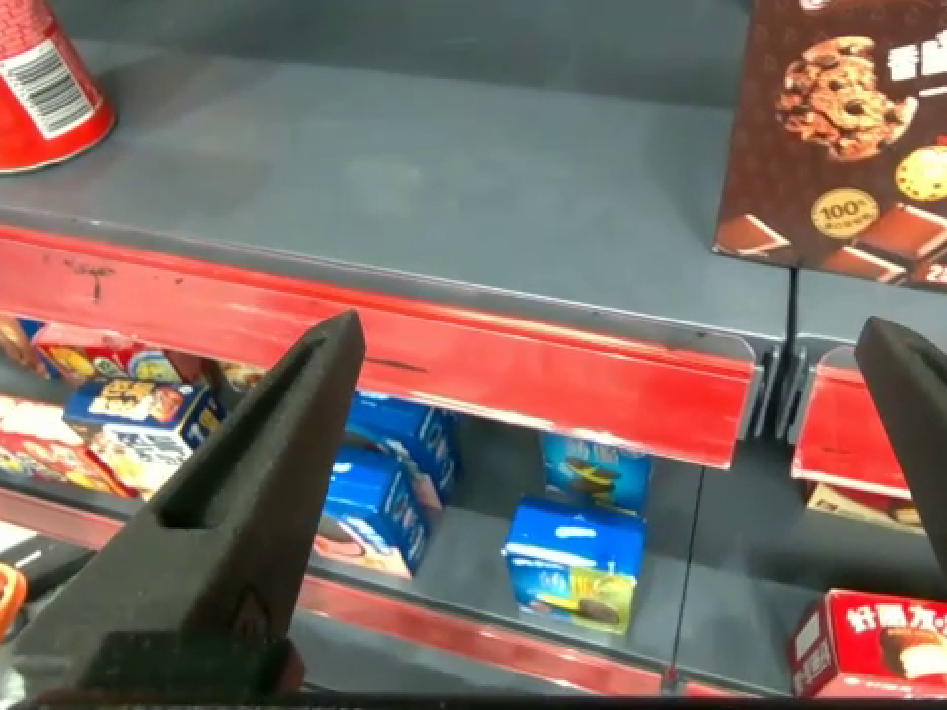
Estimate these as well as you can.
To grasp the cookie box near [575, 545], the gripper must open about 0.101 m.
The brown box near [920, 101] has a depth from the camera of 0.172 m.
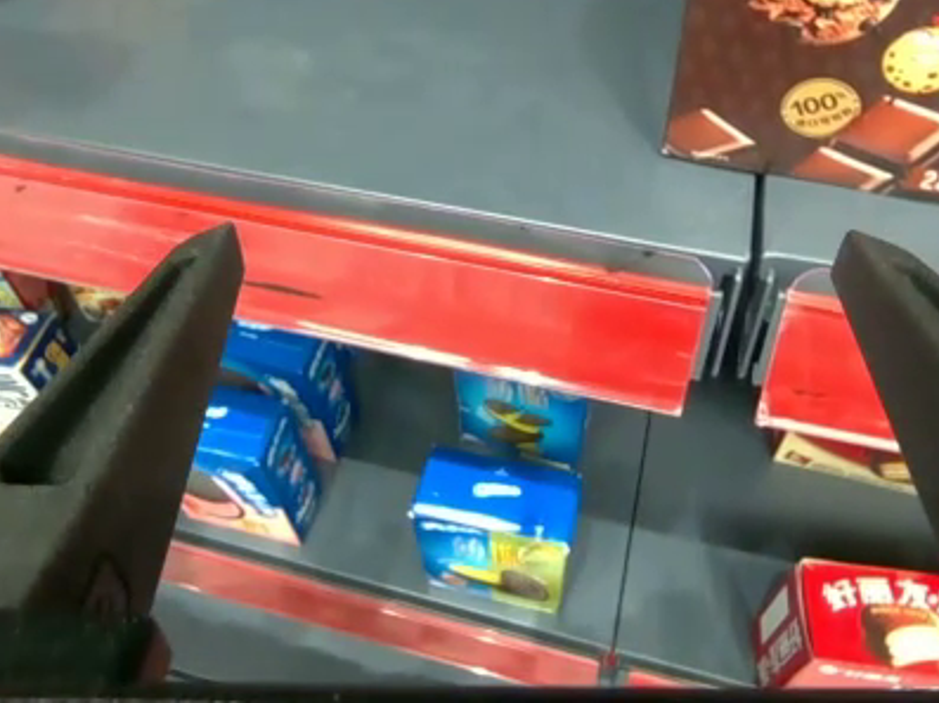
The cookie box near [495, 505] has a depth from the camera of 0.477 m.
